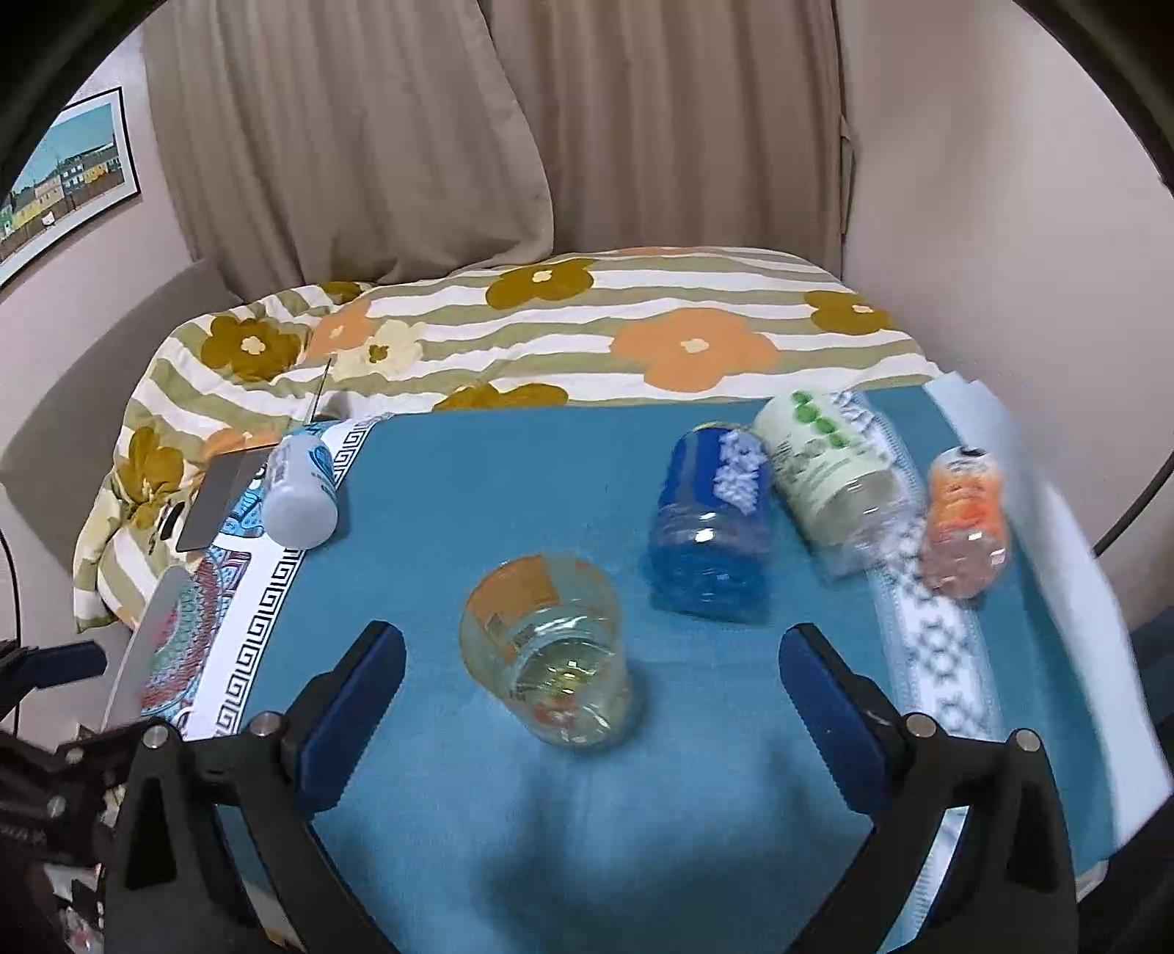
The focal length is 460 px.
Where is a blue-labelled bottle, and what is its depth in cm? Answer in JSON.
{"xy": [711, 528], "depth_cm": 19.8}
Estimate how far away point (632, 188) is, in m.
1.086
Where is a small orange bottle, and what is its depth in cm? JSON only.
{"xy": [968, 538], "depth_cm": 18.0}
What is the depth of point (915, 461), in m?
0.282
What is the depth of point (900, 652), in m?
0.194
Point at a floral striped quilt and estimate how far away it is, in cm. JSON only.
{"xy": [633, 326], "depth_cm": 80.6}
